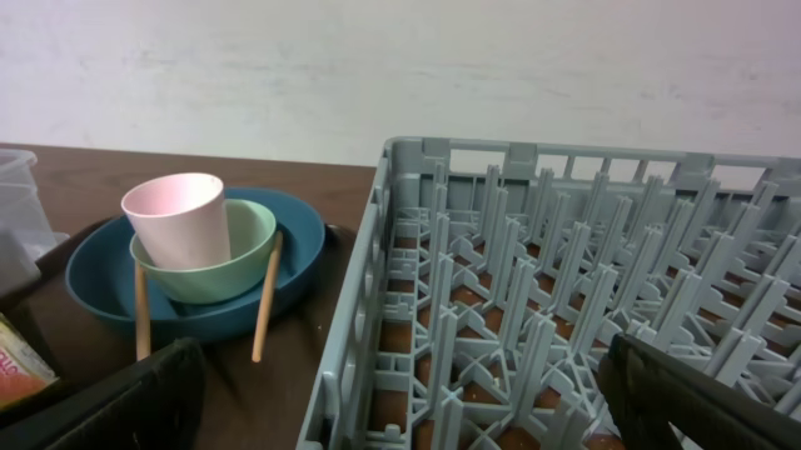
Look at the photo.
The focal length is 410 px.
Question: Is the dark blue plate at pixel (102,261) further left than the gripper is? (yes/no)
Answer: Yes

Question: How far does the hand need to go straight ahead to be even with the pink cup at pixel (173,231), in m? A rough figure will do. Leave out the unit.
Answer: 0.20

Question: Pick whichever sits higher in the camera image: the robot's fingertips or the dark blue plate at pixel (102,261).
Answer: The dark blue plate at pixel (102,261)

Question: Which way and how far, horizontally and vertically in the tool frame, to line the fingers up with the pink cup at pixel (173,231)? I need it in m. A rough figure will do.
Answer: 0.17 left / 0.06 down

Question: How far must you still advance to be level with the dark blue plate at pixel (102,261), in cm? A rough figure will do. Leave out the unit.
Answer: 22

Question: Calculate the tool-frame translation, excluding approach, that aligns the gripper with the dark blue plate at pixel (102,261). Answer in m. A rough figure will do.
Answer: 0.25 left / 0.10 down

